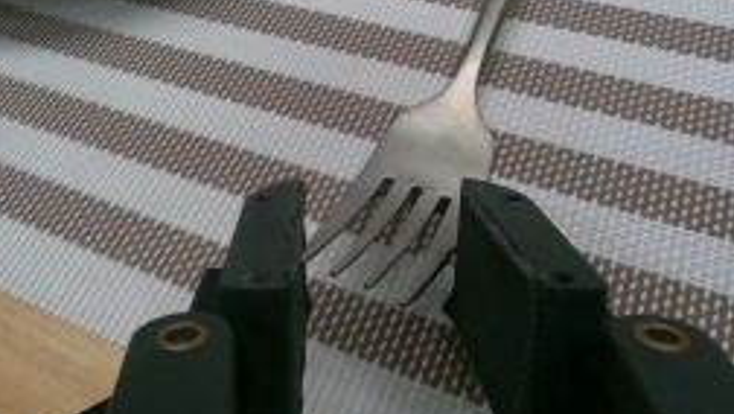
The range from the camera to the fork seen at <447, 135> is 11.7 cm.
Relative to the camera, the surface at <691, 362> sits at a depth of 6.6 cm.
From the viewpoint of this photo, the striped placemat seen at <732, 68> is 14.1 cm away.
